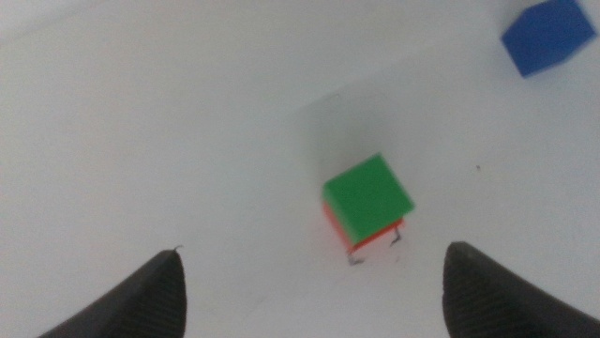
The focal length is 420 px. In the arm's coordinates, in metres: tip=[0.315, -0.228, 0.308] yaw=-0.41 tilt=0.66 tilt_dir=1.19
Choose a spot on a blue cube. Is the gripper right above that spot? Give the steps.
Blue cube: pixel (549, 35)
Going straight down, the gripper lands at: (317, 283)
Error right in the picture: about 0.223 m
Error up in the picture: about 0.211 m
Picture right, in the arm's axes = (cos(yaw), sin(yaw)) = (cos(-0.41), sin(-0.41)) = (0.917, -0.399)
Picture up, in the arm's axes = (-sin(yaw), cos(yaw)) = (0.399, 0.917)
Move = error right * picture right + error up * picture up = 0.223 * (0.917, -0.399) + 0.211 * (0.399, 0.917) = (0.289, 0.105) m
Goal = tip + move = (0.315, -0.228) + (0.289, 0.105) = (0.604, -0.123) m
Length of the move = sqrt(0.289^2 + 0.105^2) = 0.307 m
Lined up (within 0.02 m)? 0.307 >= 0.02, so no
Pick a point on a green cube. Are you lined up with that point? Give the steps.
Green cube: pixel (368, 193)
Going straight down, the gripper lands at: (317, 283)
Error right in the picture: about 0.040 m
Error up in the picture: about 0.060 m
Picture right, in the arm's axes = (cos(yaw), sin(yaw)) = (cos(-0.41), sin(-0.41)) = (0.917, -0.399)
Picture up, in the arm's axes = (-sin(yaw), cos(yaw)) = (0.399, 0.917)
Move = error right * picture right + error up * picture up = 0.040 * (0.917, -0.399) + 0.060 * (0.399, 0.917) = (0.061, 0.039) m
Goal = tip + move = (0.315, -0.228) + (0.061, 0.039) = (0.376, -0.189) m
Length of the move = sqrt(0.061^2 + 0.039^2) = 0.072 m
Lined up (within 0.02 m)? 0.072 >= 0.02, so no
